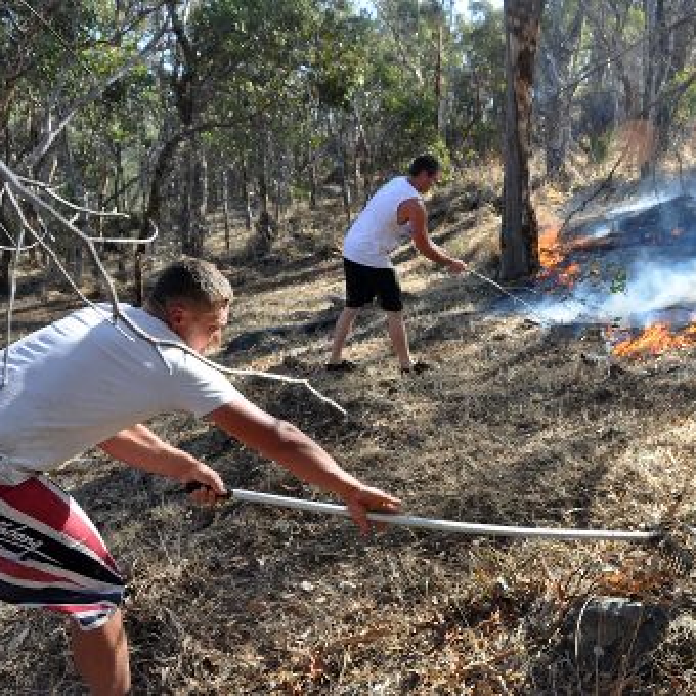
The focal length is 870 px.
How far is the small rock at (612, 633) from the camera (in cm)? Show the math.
Endpoints: (567, 623), (668, 623)
Physical span ~ 34.6 cm
Span in pixels = 668 - 567 = 101 px
Distance from the camera = focal length * physical span / span in pixels = 870 * 34.6 / 101 = 298.0 cm
